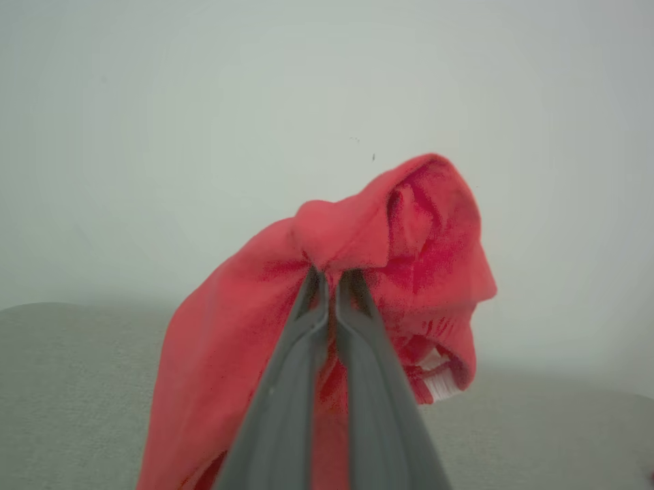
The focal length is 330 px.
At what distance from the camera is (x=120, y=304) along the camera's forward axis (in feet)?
1.686

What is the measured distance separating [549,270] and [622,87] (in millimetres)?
278

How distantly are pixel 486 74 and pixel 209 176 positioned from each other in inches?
15.49

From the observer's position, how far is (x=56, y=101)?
0.389 m

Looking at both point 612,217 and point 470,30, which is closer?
point 470,30

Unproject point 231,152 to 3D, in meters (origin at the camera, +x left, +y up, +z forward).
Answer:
(0.127, 0.123, 0.442)

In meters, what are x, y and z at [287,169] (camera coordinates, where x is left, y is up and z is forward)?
(0.054, 0.106, 0.461)

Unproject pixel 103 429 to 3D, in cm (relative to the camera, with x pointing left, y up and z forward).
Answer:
(20.1, -16.6, 28.0)

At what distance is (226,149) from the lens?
44.0 cm

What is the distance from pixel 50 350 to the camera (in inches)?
13.18

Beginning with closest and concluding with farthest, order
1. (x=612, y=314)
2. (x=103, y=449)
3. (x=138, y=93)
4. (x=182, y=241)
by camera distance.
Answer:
(x=103, y=449)
(x=138, y=93)
(x=182, y=241)
(x=612, y=314)

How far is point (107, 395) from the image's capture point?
1.016 ft

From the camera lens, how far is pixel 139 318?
527 mm

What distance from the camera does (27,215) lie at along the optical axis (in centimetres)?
43.8

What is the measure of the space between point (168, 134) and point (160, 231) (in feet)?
0.449

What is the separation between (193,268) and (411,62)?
0.423 meters

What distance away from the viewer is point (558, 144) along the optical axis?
0.464 meters

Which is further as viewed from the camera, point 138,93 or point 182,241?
point 182,241

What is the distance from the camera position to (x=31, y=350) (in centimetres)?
32.6

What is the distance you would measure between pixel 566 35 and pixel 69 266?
0.751 m

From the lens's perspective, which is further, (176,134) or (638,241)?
(638,241)

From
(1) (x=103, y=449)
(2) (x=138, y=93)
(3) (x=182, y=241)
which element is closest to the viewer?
(1) (x=103, y=449)

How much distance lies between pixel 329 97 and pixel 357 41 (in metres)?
0.073
